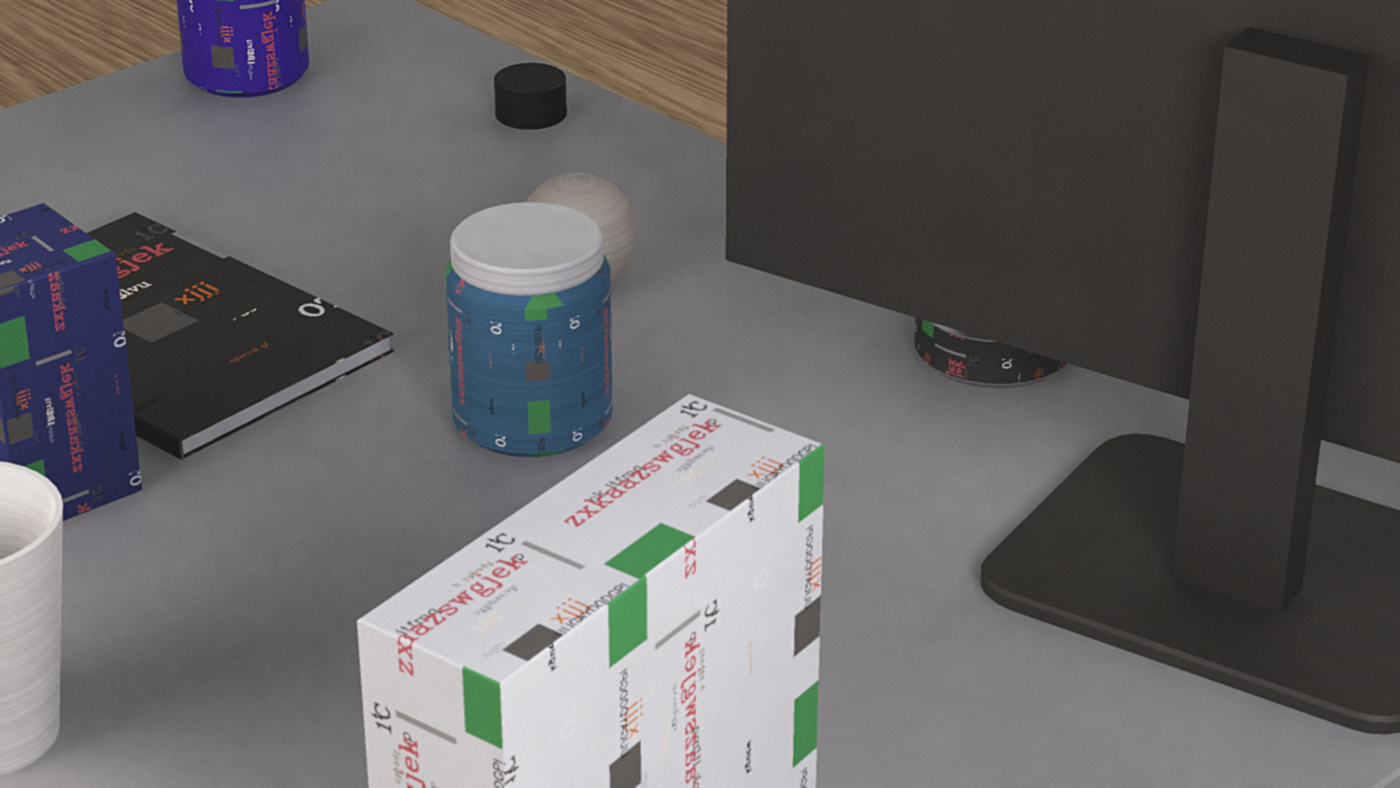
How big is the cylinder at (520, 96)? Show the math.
Real size ≈ 4.4 cm
Edge pixels: (495, 96), (566, 96)
Size in the image = 566 - 495 = 71 px
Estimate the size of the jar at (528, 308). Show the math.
Real size ≈ 12.9 cm
Edge pixels: (526, 202), (531, 456)
Size in the image = √((531 - 526)² + (456 - 202)²) = 254 px
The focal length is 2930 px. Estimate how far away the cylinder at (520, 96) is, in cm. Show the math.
Distance from the camera = focal length × real size / size in the image = 2930 × 4.4 / 71 = 181.6 cm
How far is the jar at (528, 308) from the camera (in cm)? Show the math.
Distance from the camera = focal length × real size / size in the image = 2930 × 12.9 / 254 = 148.8 cm
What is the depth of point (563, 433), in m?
1.475
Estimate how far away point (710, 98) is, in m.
3.904
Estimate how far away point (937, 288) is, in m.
1.410
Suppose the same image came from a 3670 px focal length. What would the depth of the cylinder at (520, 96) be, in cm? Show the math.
Distance from the camera = focal length × real size / size in the image = 3670 × 4.4 / 71 = 227.4 cm
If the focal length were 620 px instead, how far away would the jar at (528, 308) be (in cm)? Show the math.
Distance from the camera = focal length × real size / size in the image = 620 × 12.9 / 254 = 31.5 cm
